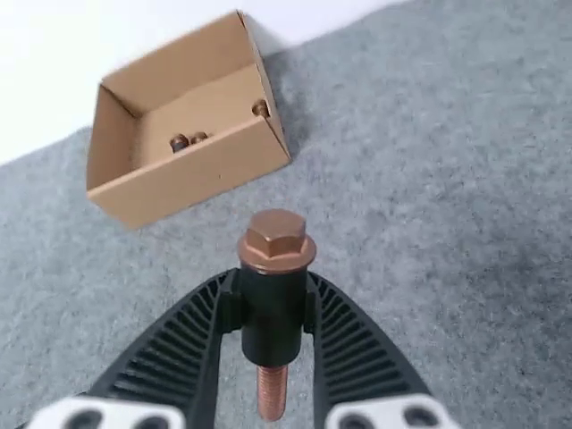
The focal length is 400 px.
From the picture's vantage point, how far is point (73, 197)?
1.596 feet

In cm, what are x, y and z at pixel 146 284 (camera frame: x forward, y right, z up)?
(38.2, -14.0, -6.6)

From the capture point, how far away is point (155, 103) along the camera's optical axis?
512mm

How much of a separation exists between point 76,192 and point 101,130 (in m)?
0.094

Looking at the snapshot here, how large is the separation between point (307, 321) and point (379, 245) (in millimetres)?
210

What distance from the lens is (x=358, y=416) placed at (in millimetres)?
74

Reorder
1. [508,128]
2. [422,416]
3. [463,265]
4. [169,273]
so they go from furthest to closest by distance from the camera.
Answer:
[169,273]
[508,128]
[463,265]
[422,416]

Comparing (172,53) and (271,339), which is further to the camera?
(172,53)

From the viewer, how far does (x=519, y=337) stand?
0.257 metres

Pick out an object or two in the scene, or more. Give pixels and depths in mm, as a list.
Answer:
- black sleeve [268, 325]: 119 mm

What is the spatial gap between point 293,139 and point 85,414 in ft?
1.177

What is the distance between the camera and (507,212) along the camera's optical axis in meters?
0.298

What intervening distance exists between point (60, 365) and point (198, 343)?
0.350 metres

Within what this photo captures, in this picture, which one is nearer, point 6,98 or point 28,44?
point 28,44

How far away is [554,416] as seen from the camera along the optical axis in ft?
0.761

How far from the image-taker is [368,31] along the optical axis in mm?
455

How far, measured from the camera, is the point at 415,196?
331mm

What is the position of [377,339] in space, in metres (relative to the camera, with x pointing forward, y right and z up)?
(0.096, 0.020, -0.030)
